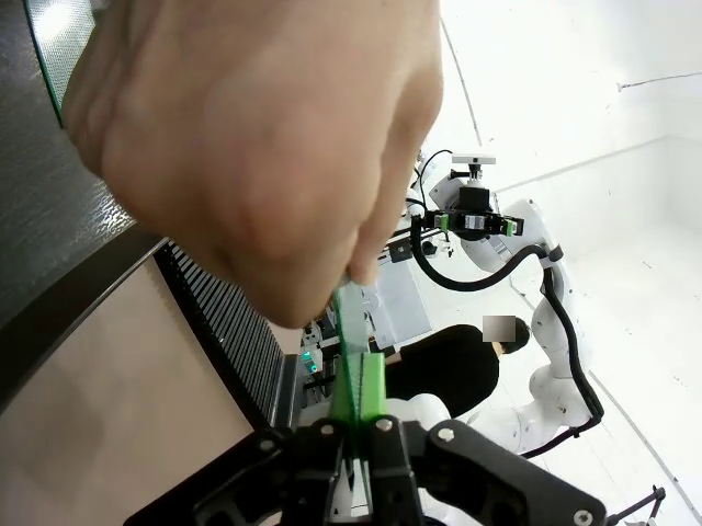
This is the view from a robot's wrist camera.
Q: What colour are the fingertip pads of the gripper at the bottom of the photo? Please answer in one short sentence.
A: The fingertip pads are green.
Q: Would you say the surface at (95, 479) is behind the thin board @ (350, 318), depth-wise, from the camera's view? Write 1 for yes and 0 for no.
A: 1
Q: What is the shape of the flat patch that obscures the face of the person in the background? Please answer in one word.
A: Square
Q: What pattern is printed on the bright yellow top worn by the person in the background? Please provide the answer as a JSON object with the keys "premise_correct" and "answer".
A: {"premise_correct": false, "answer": "The top worn by the person in the background is black, not bright yellow, and no pattern is visible on it."}
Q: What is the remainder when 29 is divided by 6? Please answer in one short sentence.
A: The remainder is 5.
